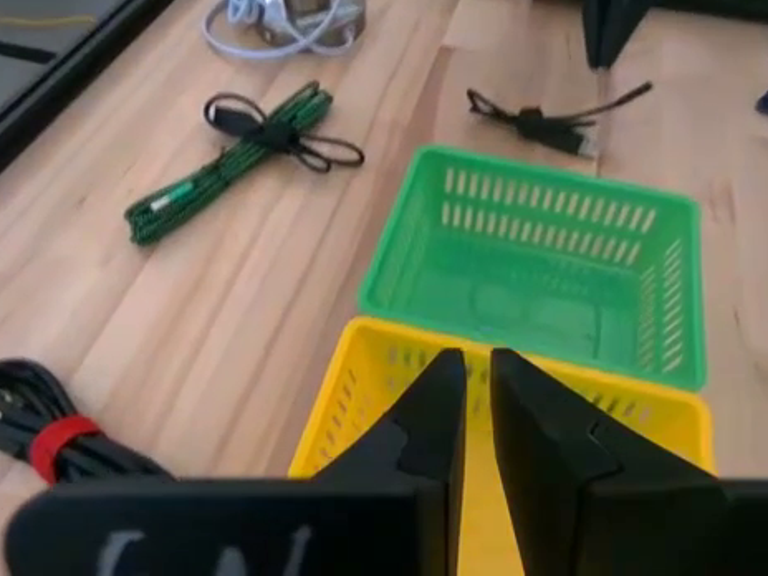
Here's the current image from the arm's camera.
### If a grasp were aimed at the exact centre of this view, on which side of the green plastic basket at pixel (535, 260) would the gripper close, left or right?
Left.

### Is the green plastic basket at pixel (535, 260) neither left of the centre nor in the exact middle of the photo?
Yes.

